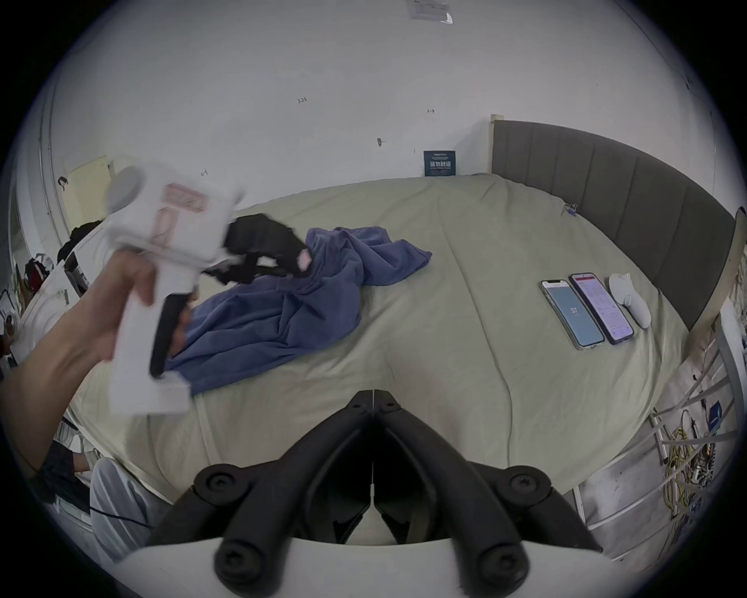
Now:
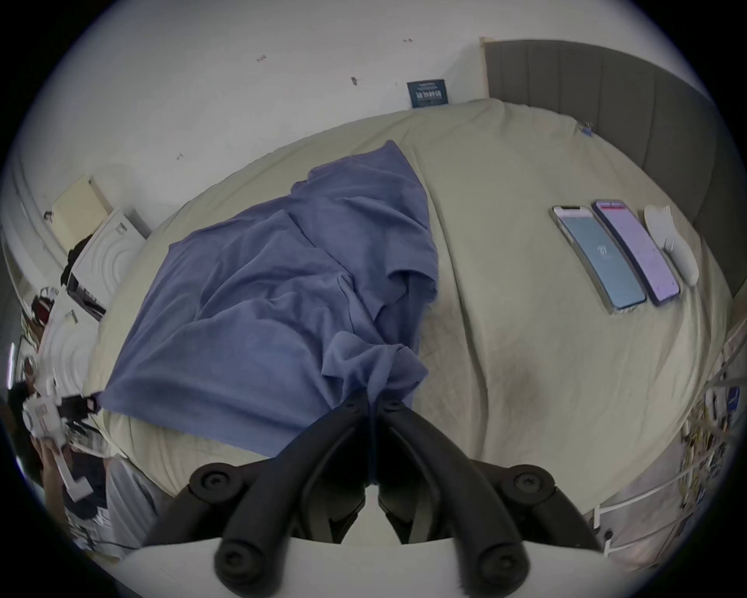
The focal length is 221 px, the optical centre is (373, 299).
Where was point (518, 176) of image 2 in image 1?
[518, 256]
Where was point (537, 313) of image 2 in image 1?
[531, 348]
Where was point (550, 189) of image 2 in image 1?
[540, 266]
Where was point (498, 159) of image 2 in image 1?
[504, 240]
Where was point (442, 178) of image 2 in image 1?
[466, 254]
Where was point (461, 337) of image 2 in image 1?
[490, 361]
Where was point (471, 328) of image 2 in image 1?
[495, 356]
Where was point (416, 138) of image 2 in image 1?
[440, 214]
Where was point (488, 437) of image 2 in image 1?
[513, 416]
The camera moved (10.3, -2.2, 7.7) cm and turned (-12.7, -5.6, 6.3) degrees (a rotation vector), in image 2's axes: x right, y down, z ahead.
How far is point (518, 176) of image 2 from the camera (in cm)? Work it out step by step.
Same point in image 1: (518, 256)
Lens distortion: too large to triangulate
Depth by eye ≈ 23.3 cm
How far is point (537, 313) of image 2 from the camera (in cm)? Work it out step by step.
Same point in image 1: (531, 348)
Lens distortion: too large to triangulate
Depth by eye ≈ 14.2 cm
